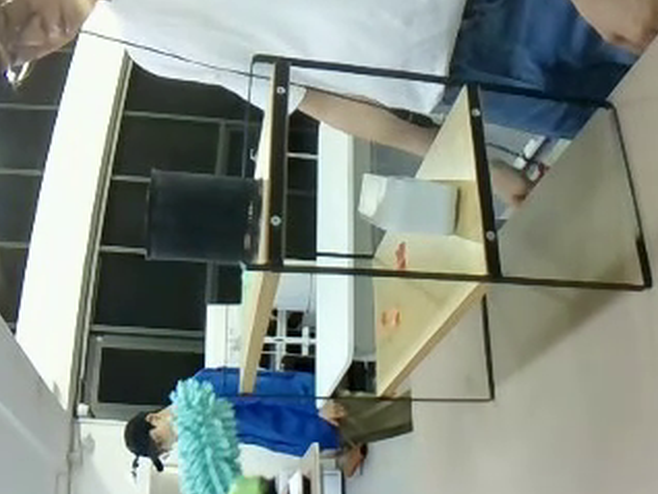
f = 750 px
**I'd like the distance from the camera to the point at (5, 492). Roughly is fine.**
Around 408 centimetres

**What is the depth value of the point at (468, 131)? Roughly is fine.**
Around 65 centimetres

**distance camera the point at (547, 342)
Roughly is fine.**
Around 82 centimetres

